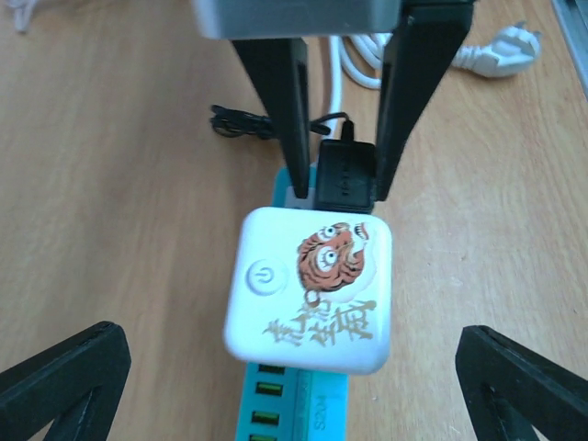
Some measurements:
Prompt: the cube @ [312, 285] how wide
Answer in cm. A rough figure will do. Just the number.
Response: 6

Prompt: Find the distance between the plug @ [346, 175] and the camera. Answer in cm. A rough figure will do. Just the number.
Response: 16

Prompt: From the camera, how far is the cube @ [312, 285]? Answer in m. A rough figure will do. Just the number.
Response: 0.12

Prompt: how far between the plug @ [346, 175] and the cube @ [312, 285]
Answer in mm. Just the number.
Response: 54

